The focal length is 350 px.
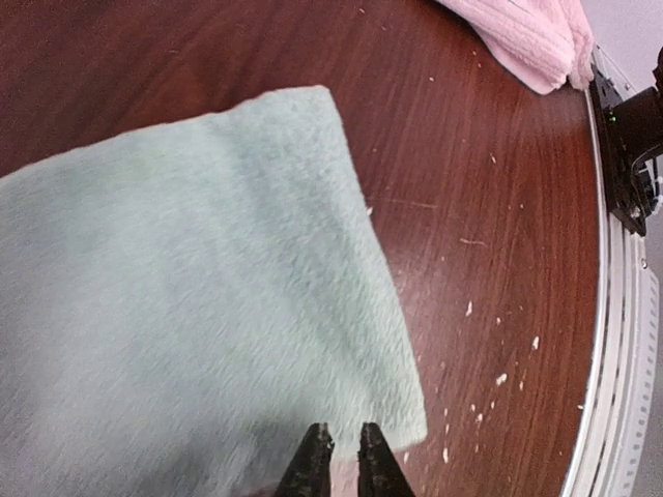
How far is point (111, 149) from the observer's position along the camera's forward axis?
0.10 metres

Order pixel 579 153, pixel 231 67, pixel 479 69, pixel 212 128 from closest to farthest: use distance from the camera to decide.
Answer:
pixel 212 128 < pixel 231 67 < pixel 479 69 < pixel 579 153

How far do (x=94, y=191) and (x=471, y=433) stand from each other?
0.604ft

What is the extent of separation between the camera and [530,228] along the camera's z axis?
18.2 cm

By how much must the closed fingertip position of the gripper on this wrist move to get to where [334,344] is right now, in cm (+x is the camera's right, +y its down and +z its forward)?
(-0.3, -2.6, 1.7)

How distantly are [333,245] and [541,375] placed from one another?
0.466ft

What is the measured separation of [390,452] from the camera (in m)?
0.07

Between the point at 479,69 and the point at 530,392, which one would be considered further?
the point at 479,69

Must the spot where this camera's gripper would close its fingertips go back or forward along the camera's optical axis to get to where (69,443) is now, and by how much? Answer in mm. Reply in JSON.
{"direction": "back", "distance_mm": 18}

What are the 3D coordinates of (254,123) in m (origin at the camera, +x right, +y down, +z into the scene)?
(-0.030, -0.048, 0.114)

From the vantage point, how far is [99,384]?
8.4 cm

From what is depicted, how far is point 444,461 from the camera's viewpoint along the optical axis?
5.28 inches

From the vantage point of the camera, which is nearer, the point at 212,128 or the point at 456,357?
the point at 212,128

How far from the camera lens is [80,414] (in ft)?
0.26

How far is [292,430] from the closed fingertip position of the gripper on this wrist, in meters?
0.02

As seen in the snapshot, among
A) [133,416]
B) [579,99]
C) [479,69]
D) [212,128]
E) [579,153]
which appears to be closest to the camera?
[133,416]

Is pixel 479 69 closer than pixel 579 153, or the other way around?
pixel 479 69

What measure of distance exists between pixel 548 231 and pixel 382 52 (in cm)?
14.5

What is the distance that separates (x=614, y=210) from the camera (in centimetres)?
22.4

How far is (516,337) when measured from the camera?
16.2 cm

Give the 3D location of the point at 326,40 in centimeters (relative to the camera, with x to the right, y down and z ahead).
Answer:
(-0.7, -11.4, 15.8)

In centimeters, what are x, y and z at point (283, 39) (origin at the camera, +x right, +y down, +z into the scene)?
(-2.8, -11.0, 14.9)

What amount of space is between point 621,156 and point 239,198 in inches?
12.99

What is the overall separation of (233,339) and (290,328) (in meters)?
0.02

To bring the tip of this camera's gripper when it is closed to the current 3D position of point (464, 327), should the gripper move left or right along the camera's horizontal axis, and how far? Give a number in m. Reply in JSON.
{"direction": "right", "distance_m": 0.056}

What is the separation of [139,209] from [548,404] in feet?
0.72

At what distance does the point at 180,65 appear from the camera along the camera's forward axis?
0.421ft
